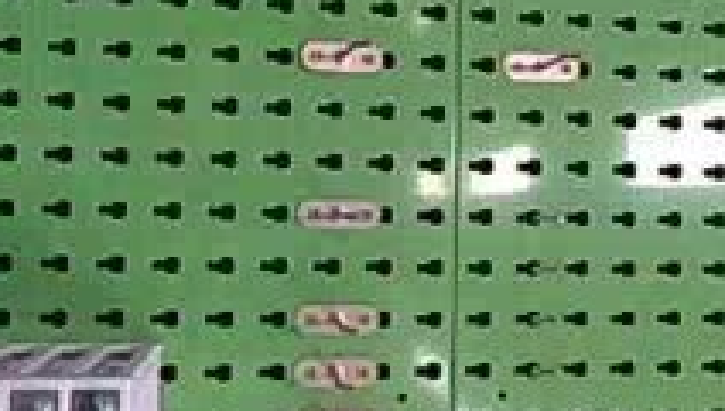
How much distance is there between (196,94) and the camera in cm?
67.5

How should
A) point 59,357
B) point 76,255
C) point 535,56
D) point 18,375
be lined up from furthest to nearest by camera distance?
point 535,56, point 76,255, point 59,357, point 18,375

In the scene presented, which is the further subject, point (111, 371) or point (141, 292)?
point (141, 292)

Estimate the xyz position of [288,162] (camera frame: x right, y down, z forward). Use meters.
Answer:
(-0.070, -0.042, 0.707)

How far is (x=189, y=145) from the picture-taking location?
67.4cm

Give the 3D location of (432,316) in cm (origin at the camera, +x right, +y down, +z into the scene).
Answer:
(6.8, 10.8, 72.6)

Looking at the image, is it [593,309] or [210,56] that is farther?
[593,309]

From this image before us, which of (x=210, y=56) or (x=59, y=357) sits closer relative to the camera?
(x=59, y=357)

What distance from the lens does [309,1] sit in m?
0.688

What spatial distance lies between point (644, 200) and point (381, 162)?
0.868 feet

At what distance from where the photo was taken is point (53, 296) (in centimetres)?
66.0

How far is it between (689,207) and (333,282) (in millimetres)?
364

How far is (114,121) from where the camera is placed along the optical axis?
0.665m

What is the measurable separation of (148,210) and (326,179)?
6.47 inches

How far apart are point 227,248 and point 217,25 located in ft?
0.674

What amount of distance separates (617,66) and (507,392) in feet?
1.104

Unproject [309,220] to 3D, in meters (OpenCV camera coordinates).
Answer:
(-0.049, 0.014, 0.689)

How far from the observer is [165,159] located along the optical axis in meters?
0.695

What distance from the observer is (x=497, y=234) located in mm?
713

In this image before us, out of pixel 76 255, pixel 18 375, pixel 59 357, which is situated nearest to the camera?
pixel 18 375

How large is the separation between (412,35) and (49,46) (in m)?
0.341

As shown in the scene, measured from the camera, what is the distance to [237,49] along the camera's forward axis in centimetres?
70.3

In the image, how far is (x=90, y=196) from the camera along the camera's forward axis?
663 millimetres
